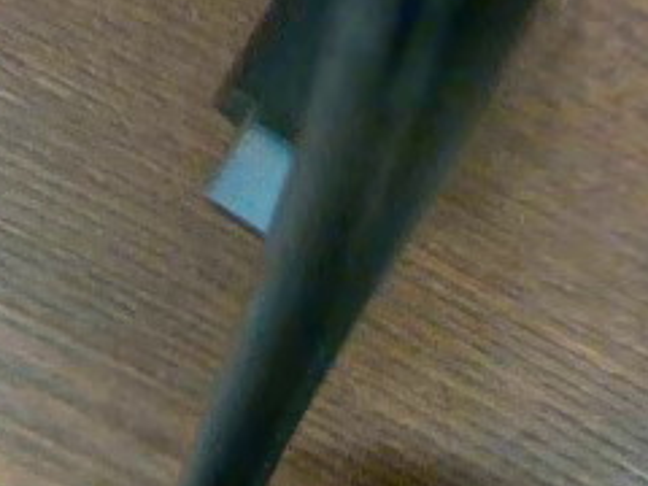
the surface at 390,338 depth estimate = 0.109 m
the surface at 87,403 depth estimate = 0.110 m
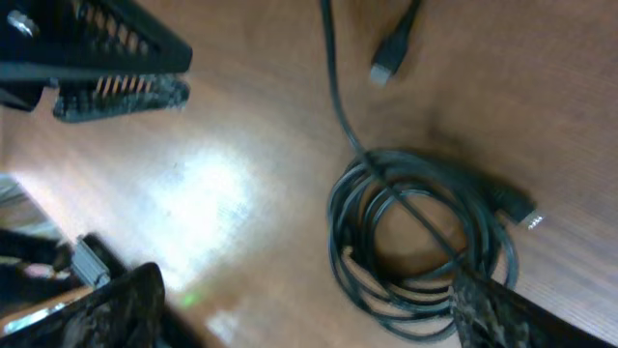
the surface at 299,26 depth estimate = 0.277 m
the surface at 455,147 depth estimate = 0.226 m
